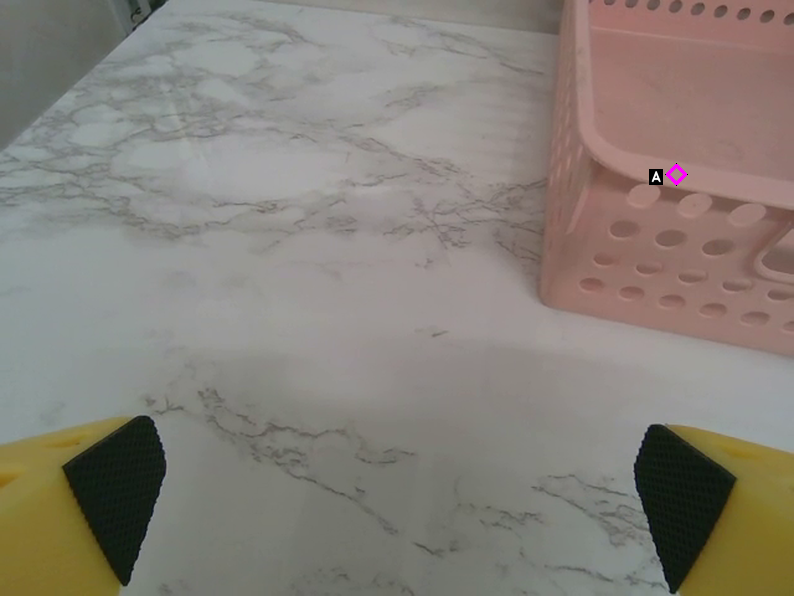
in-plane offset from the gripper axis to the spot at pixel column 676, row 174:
Right 7 centimeters and up 4 centimeters
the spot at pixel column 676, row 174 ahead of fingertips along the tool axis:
6 centimeters
